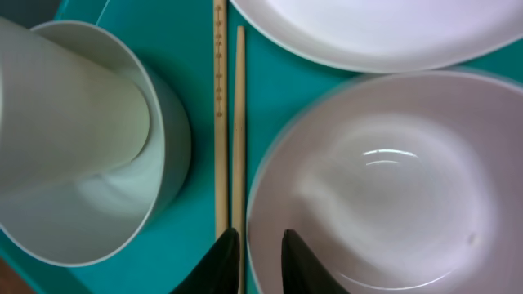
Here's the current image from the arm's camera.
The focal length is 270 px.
To aim at the plate at pixel [396, 36], where should the TCP go, across and up or down?
(A) right 3 inches, up 3 inches
(B) right 3 inches, down 3 inches
(C) left 3 inches, down 3 inches
(D) left 3 inches, up 3 inches
A
